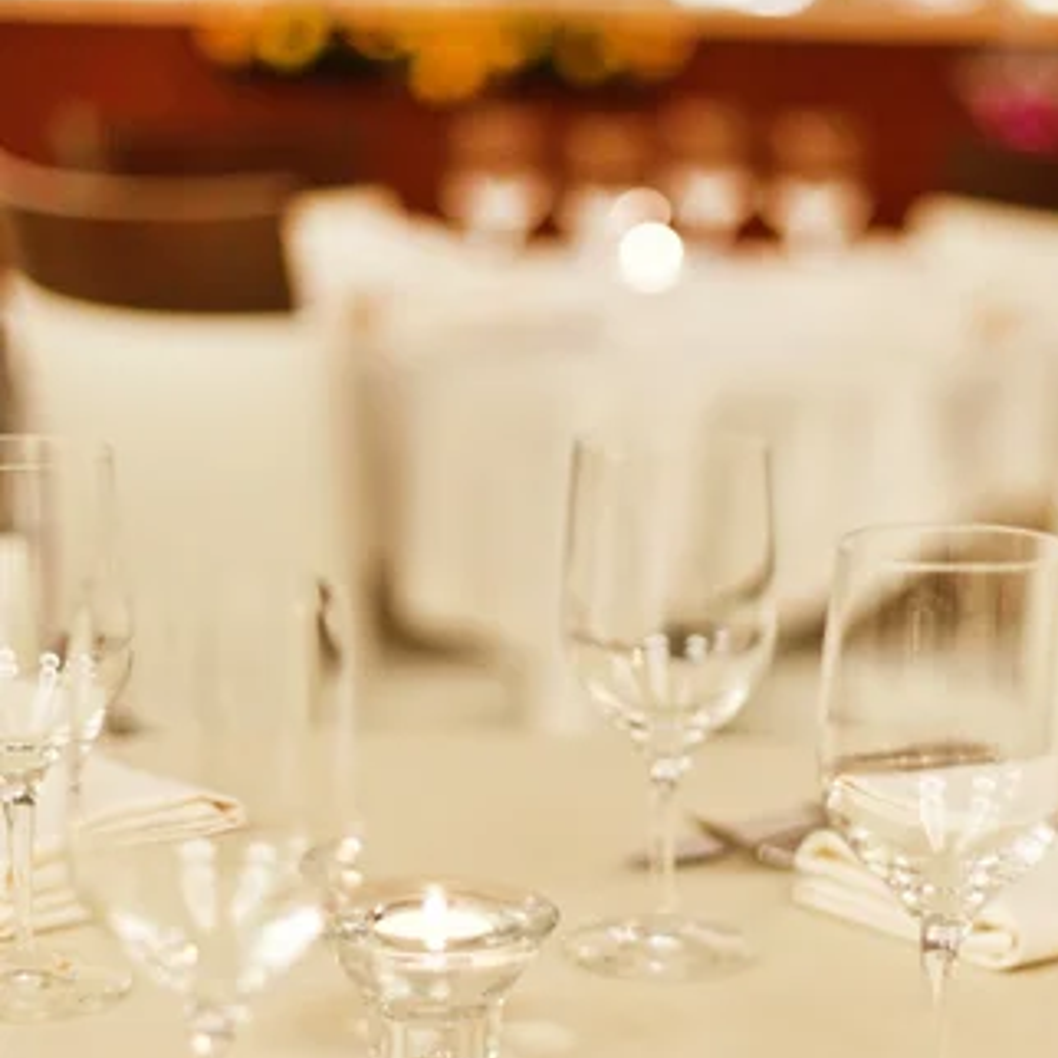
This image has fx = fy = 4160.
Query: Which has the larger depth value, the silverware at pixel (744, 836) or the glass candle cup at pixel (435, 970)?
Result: My answer is the silverware.
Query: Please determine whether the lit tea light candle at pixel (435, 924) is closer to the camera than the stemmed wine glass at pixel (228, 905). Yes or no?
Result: no
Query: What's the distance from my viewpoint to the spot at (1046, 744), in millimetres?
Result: The depth is 1193 mm.
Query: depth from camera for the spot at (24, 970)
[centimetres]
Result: Roughly 129.7 cm.
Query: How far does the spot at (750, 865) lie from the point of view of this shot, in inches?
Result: Around 56.3 in.
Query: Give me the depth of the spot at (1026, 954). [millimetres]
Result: Somewhere near 1323 mm.
